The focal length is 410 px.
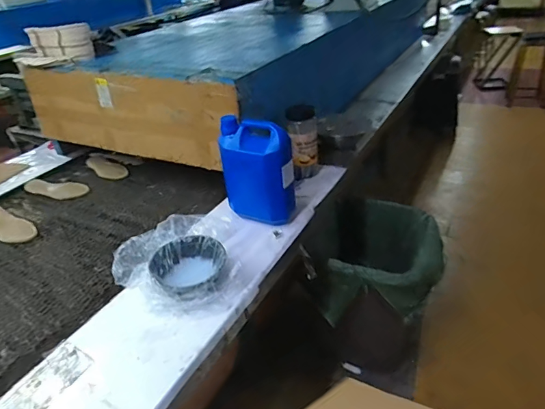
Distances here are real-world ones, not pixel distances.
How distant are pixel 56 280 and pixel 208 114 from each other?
589mm

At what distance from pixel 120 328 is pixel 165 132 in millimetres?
654

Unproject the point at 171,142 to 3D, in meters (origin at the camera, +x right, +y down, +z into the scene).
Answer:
(-0.319, -0.195, 1.284)

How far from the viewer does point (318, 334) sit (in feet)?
5.485

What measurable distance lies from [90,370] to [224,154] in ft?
1.836

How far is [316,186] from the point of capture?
1.258 m

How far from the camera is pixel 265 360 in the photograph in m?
1.360

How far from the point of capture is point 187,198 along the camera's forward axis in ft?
4.409

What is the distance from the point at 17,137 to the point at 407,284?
2.031m

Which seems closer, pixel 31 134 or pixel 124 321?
pixel 124 321

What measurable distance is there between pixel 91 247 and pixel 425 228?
1.070m

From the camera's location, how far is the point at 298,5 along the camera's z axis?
2.064 metres

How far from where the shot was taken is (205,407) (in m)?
1.226

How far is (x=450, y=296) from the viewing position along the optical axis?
7.034ft

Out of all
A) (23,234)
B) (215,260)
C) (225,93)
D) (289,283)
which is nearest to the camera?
(215,260)

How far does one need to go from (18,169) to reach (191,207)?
821 mm

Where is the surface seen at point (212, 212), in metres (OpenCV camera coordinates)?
(-0.164, 0.021, 1.107)

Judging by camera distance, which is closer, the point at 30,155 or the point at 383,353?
the point at 383,353

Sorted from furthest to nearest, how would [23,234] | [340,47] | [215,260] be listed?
[340,47] → [23,234] → [215,260]

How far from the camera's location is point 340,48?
6.615 feet

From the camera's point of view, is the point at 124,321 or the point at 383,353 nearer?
the point at 124,321

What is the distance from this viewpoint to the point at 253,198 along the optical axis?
3.481 feet

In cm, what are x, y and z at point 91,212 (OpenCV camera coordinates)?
(-58.0, 2.5, 130.3)
